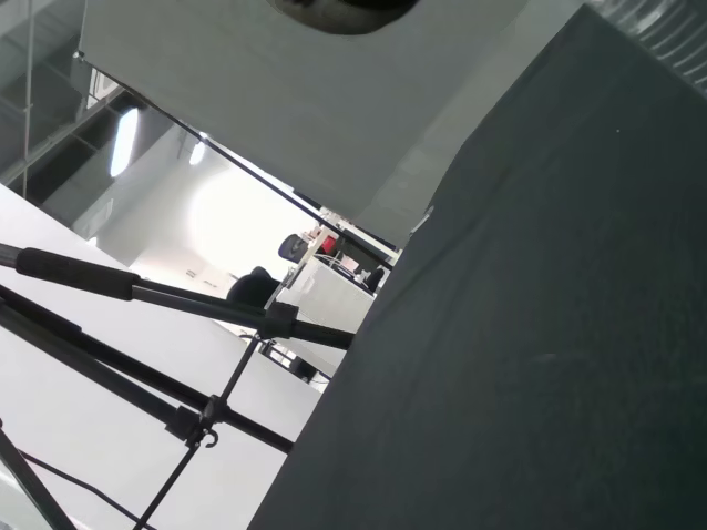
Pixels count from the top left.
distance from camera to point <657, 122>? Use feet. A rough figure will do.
1 foot.
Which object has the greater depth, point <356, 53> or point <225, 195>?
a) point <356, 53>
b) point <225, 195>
b) point <225, 195>
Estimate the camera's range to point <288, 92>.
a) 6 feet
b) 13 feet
a) 6 feet
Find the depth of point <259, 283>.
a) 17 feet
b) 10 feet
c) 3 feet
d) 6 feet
b) 10 feet
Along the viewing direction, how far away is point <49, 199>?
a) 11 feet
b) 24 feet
b) 24 feet
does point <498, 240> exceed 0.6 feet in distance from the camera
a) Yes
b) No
a) Yes
